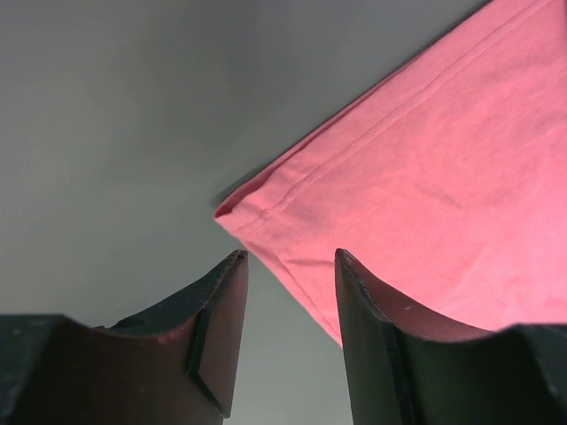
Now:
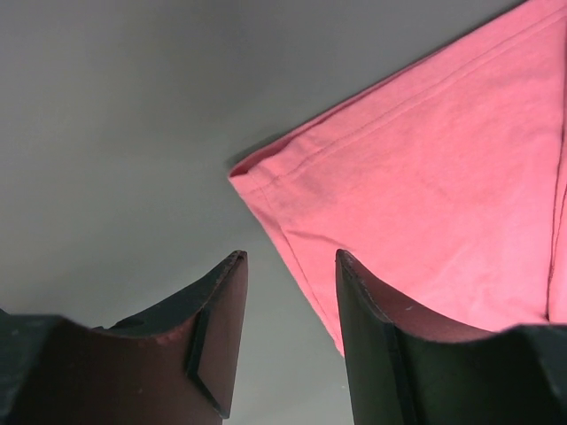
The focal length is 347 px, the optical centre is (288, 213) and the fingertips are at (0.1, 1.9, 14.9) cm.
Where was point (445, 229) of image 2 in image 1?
[459, 237]
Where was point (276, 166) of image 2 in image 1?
[261, 199]
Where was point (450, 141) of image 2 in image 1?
[448, 146]
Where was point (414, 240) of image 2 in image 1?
[425, 252]
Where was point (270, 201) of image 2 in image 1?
[261, 235]
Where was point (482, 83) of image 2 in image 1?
[475, 81]
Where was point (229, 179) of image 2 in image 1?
[215, 219]
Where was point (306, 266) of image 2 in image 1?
[312, 293]
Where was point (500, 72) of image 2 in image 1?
[494, 65]
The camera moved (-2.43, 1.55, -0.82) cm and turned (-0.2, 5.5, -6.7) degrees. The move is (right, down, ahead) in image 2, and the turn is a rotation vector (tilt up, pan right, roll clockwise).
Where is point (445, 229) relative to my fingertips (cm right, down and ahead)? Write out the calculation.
Same point in image 1: (459, 237)
Lens distortion: small
Without the rotation = (459, 237) rotated by (0.2, -5.5, 6.7) degrees = (416, 252)
Shift in x = 416 - 445 = -29 px
Pixels from centre = 416 - 288 = 128 px
Depth = (focal length · move right - pixels from centre · move ahead) / shift = (347 · (-2.43) - 128 · (-0.82)) / (-29) = (-843.21 - (-104.96)) / (-29) = -738.25 / (-29) = 25.5 cm
Right of the camera = (x - centre x) · depth / focal length = (445 - 288) · 25.5 / 347 = 11.5 cm
Down from the camera = (y - centre y) · depth / focal length = (229 - 213) · 25.5 / 347 = 1.2 cm
From the fingertips = (right, down, depth) - fingertips = (11.5, 1.2, 25.5) - (0.1, 1.9, 14.9) = (11.4, -0.7, 10.6) cm
Is that point where the fingertips would close? no
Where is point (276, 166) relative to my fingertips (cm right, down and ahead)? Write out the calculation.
Same point in image 1: (261, 199)
Lens distortion: small
Without the rotation = (261, 199) rotated by (0.2, -5.5, 6.7) degrees = (229, 193)
Shift in x = 229 - 276 = -47 px
Pixels from centre = 229 - 288 = -59 px
Depth = (focal length · move right - pixels from centre · move ahead) / shift = (347 · (-2.43) - (-59) · (-0.82)) / (-47) = (-843.21 - 48.38) / (-47) = -891.59 / (-47) = 19.0 cm
Right of the camera = (x - centre x) · depth / focal length = (276 - 288) · 19.0 / 347 = -0.7 cm
Down from the camera = (y - centre y) · depth / focal length = (166 - 213) · 19.0 / 347 = -2.6 cm
From the fingertips = (right, down, depth) - fingertips = (-0.7, -2.6, 19.0) - (0.1, 1.9, 14.9) = (-0.8, -4.5, 4.1) cm
Is that point where the fingertips would close? no
